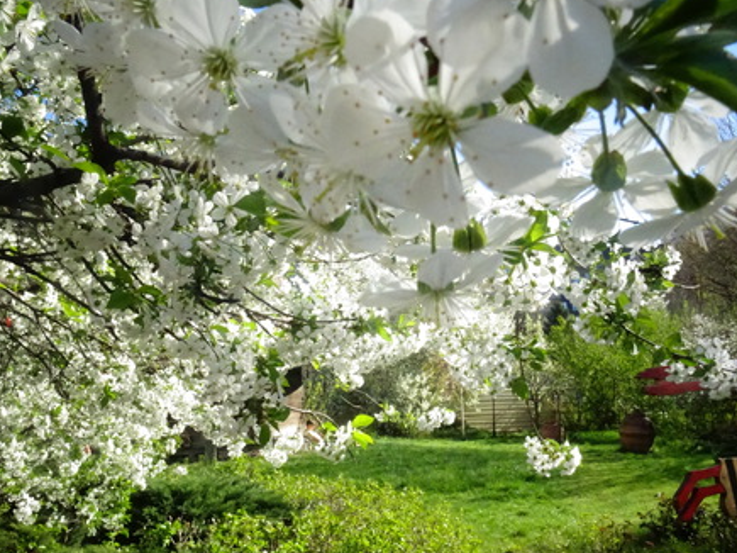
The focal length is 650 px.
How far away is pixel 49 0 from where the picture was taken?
84cm

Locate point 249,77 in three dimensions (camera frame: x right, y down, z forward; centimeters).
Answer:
(-10, -17, 56)

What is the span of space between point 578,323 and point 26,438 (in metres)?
4.81

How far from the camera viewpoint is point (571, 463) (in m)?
4.11

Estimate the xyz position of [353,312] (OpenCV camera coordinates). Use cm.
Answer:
(-8, 20, 348)

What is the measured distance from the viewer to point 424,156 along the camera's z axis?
44cm

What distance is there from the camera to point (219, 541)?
501 cm

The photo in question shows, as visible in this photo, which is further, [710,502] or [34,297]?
[710,502]

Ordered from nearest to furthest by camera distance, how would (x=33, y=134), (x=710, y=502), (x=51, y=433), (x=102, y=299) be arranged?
1. (x=33, y=134)
2. (x=102, y=299)
3. (x=51, y=433)
4. (x=710, y=502)

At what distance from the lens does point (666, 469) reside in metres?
10.6

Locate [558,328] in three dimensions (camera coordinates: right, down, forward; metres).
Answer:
(4.92, 1.34, 16.67)

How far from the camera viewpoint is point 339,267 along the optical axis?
4.25m

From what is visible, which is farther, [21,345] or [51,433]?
[51,433]

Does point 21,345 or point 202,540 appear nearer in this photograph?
point 21,345

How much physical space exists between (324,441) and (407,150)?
11.4ft

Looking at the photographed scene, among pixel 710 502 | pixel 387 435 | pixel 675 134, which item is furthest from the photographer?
pixel 387 435

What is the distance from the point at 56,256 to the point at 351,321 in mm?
1278

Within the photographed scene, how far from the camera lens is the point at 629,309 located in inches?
108

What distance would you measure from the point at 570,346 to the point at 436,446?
4.21 metres

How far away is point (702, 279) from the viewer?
12.8m

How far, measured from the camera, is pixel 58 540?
583 cm

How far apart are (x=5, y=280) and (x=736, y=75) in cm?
419

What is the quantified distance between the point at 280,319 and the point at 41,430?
349 cm
